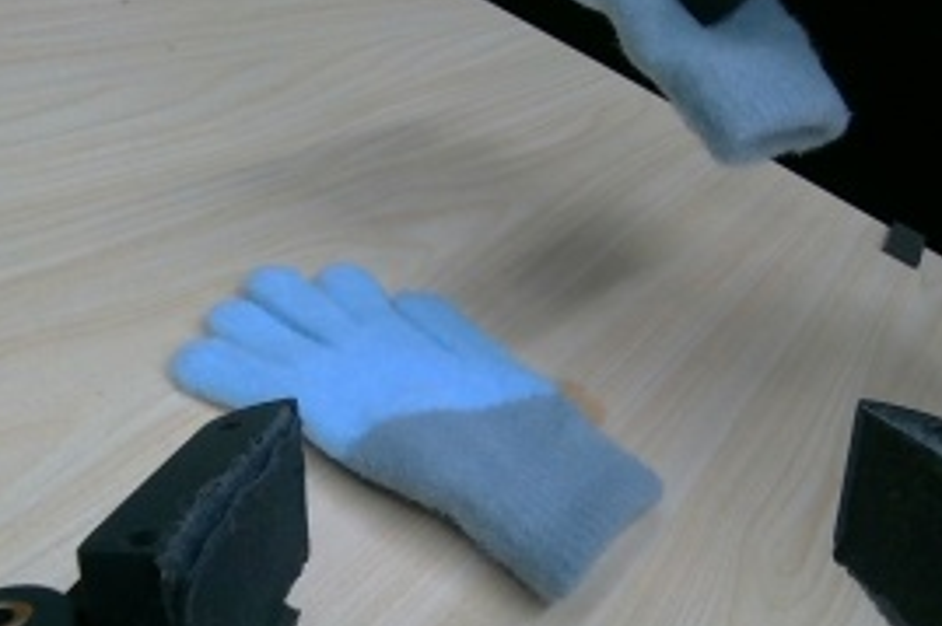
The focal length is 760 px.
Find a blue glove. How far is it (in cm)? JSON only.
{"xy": [449, 424], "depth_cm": 20.2}
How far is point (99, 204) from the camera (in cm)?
24.5
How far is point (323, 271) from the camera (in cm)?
25.0
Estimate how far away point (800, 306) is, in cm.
34.0
